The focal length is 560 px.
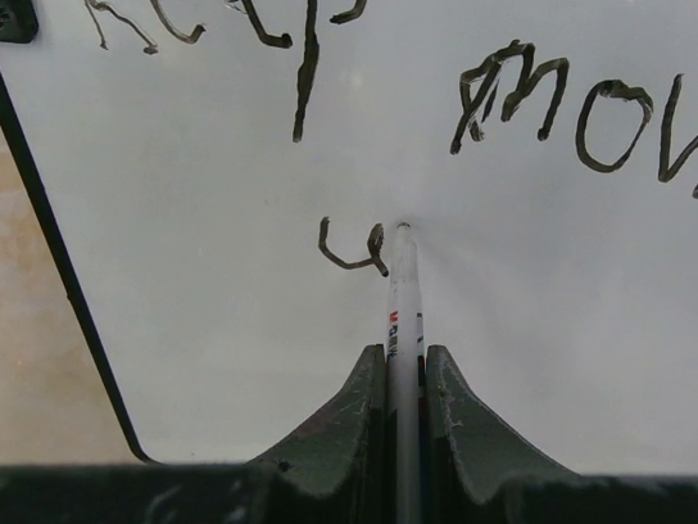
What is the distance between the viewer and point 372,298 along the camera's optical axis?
0.689 ft

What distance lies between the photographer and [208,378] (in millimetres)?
256

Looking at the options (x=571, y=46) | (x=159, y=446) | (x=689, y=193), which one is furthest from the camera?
(x=159, y=446)

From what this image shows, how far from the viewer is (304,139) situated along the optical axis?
0.563 ft

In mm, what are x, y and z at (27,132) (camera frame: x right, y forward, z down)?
(-97, 185, -39)

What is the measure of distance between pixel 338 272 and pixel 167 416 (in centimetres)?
13.3

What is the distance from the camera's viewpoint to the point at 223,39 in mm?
156

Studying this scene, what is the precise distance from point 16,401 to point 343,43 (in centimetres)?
31.0

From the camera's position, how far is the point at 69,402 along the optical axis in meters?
0.348

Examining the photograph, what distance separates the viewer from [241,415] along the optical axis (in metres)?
0.273

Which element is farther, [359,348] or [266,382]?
[266,382]

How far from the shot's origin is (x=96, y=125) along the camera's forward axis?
180 mm

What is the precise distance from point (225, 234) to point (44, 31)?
0.075m

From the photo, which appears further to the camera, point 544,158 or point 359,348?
point 359,348

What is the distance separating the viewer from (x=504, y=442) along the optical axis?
0.078 meters

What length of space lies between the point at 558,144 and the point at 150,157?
12.6cm

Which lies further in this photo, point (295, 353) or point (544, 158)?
point (295, 353)

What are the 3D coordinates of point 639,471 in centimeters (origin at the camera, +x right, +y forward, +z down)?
(15.0, 26.5, 10.9)

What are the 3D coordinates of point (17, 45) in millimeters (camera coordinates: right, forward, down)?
(-90, 167, -59)

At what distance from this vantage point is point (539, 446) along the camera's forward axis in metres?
0.257

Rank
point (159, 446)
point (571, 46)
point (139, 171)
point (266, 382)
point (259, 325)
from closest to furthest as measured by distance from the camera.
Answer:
point (571, 46)
point (139, 171)
point (259, 325)
point (266, 382)
point (159, 446)

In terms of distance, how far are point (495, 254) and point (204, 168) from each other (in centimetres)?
10.0

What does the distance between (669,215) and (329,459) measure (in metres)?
0.149
